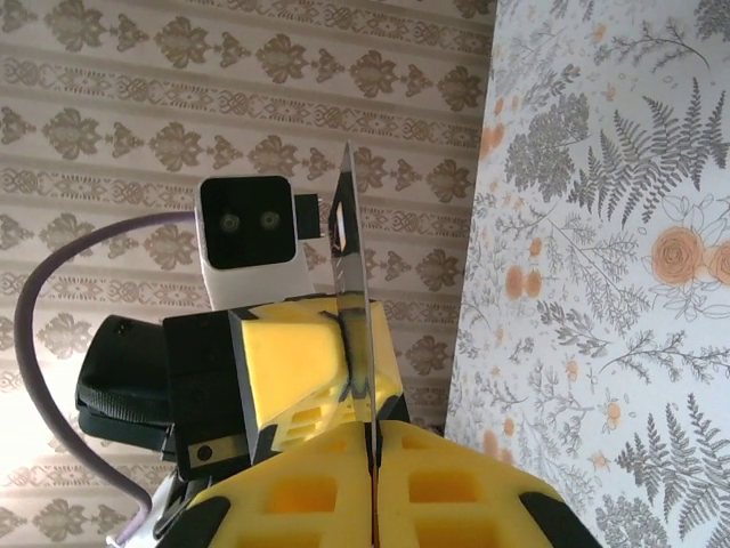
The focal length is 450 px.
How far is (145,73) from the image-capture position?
23.81 inches

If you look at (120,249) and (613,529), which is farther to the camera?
(120,249)

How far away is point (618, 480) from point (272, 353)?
327 mm

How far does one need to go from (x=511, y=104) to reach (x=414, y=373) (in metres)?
0.427

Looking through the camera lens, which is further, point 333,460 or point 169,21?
point 169,21

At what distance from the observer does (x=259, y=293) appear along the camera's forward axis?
204mm

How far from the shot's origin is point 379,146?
0.676 m

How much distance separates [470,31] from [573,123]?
0.342 metres

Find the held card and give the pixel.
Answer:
[348, 263]

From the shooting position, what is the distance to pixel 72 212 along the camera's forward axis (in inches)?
24.01

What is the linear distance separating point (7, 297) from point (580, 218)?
0.726 m

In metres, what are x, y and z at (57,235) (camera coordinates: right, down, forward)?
(-0.430, -0.052, 0.610)

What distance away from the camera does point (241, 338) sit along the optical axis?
144 millimetres

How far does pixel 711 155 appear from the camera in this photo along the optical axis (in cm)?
28.3

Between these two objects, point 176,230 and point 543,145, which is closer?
point 543,145

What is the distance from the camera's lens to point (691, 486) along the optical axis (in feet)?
0.914

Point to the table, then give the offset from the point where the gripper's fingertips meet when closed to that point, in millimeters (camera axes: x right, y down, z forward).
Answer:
(593, 285), offset (193, -25, 288)

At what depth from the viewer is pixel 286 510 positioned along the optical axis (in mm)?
69

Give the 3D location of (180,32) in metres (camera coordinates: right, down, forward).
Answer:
(-0.258, -0.331, 0.605)
